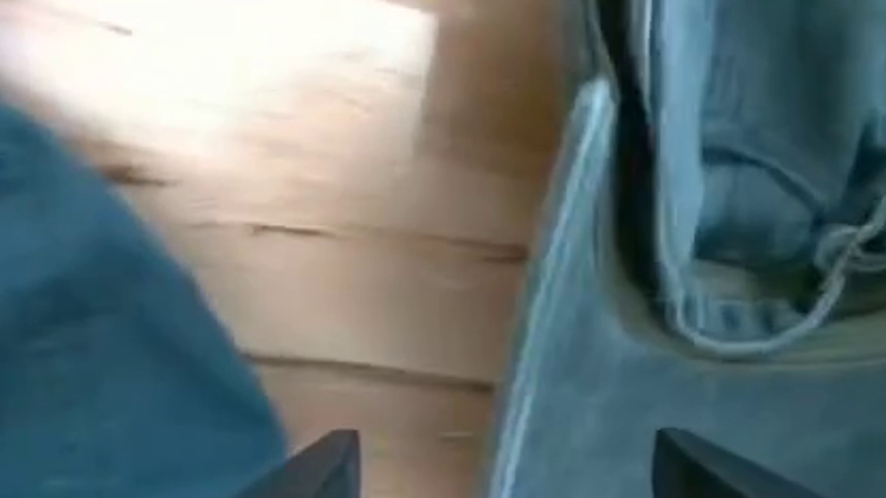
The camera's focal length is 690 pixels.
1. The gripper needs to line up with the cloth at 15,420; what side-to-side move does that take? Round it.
left 4 inches
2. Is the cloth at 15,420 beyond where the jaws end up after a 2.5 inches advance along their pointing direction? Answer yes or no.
no
